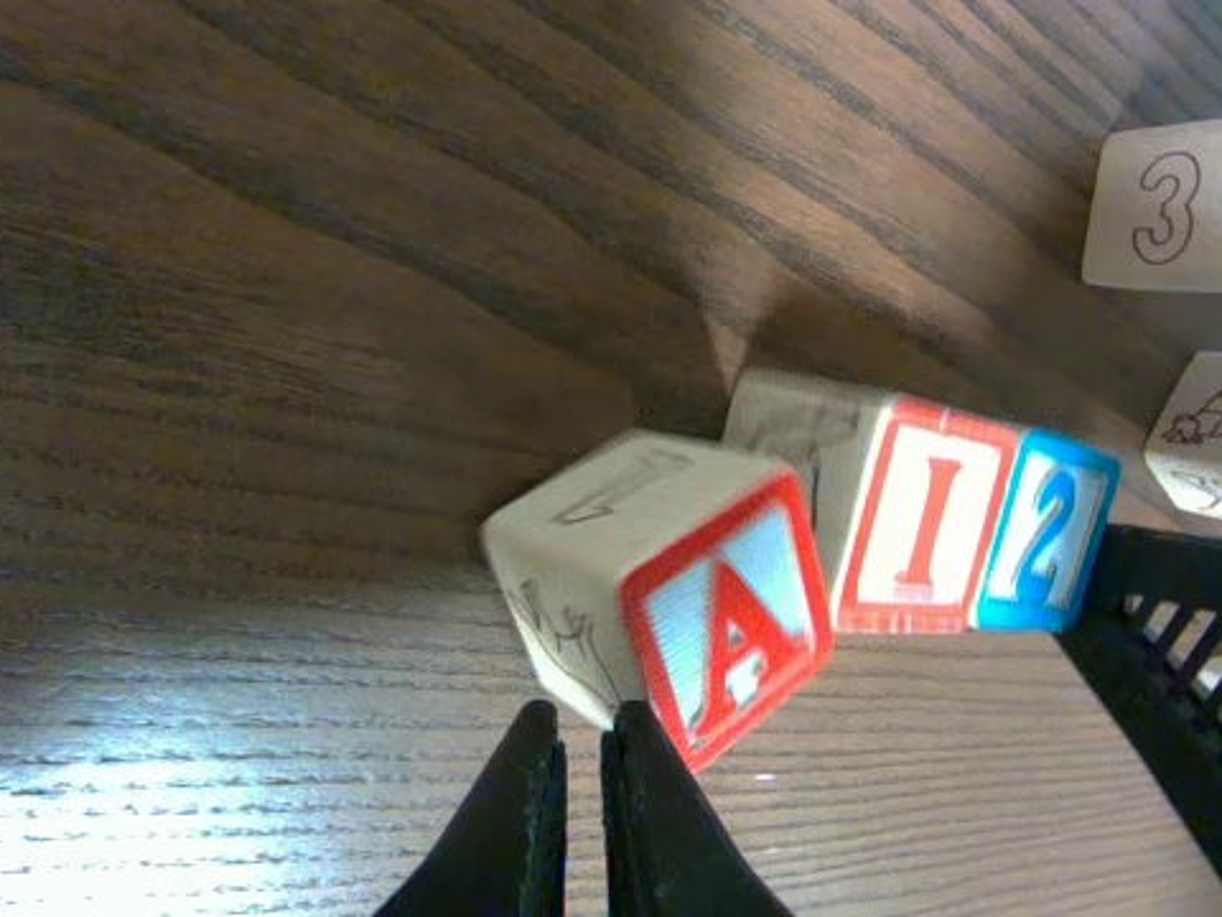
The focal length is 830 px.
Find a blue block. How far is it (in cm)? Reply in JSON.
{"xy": [1067, 475], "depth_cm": 12.8}
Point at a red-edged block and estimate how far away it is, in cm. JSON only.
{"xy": [721, 599], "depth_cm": 9.6}
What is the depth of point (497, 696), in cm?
12.1
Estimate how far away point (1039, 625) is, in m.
0.13
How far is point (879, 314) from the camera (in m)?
0.14
